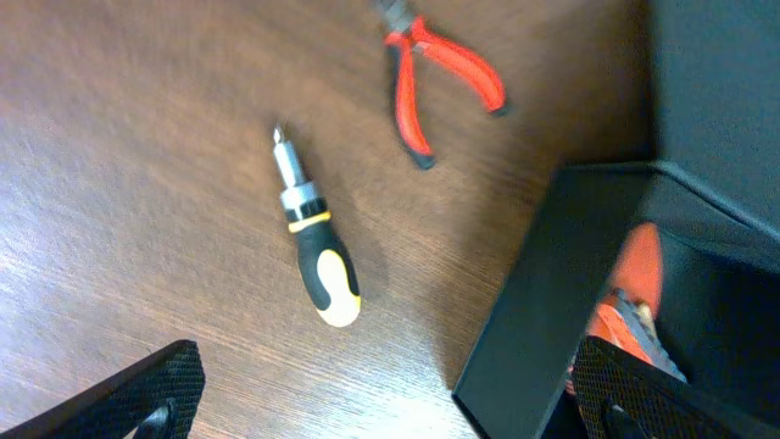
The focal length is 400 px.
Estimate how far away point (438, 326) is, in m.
0.276
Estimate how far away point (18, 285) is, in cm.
21.1
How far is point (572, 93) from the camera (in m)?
0.279
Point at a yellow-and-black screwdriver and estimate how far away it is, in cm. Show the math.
Position in the image: (323, 256)
Edges: (278, 124), (345, 324)
Span in the image = √((345 − 278)² + (324 − 124)²) = 211 px
Real span ≈ 12.5 cm
Depth = focal length × real span / span in the image = 400 × 12.5 / 211 = 23.7 cm
